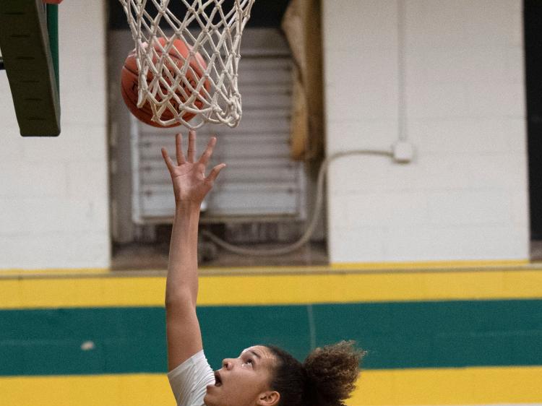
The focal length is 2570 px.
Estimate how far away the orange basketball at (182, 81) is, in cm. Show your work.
Opposite edges: (120, 82), (210, 82)
Physical span ~ 28.6 cm
Span in the image = 210 - 120 = 90 px
Depth = focal length * physical span / span in the image = 2570 * 28.6 / 90 = 816.7 cm
